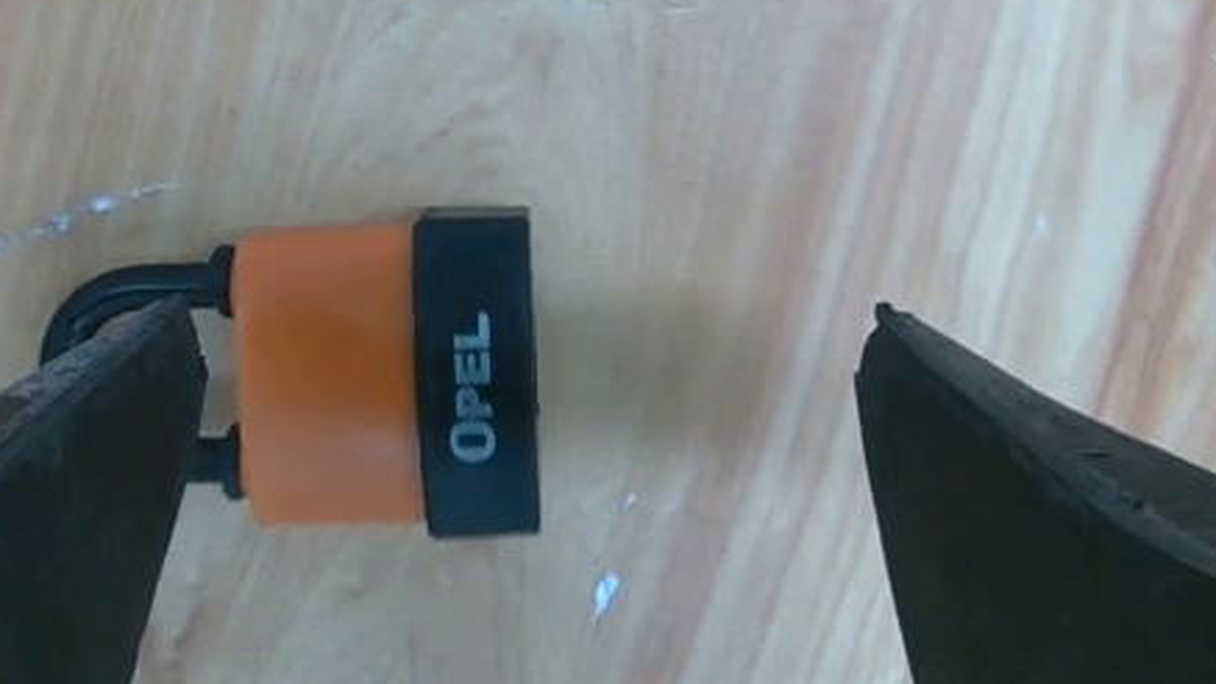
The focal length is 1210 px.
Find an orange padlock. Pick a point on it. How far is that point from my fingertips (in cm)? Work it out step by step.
Where the fingertips would meet: pixel (530, 333), depth ≈ 14.9 cm
Orange padlock: pixel (377, 307), depth ≈ 16.5 cm
Forward = object depth - fingertip depth = 16.5 - 14.9 = 1.6 cm
Right of the fingertips ≈ -2.1 cm
Down from the fingertips ≈ -0.2 cm
Distance = √(forward² + right² + down²) = √(1.6² + (-2.1)² + (-0.2)²) = 2.6 cm
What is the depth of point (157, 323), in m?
0.133
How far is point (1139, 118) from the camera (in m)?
0.193
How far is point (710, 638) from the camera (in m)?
0.195
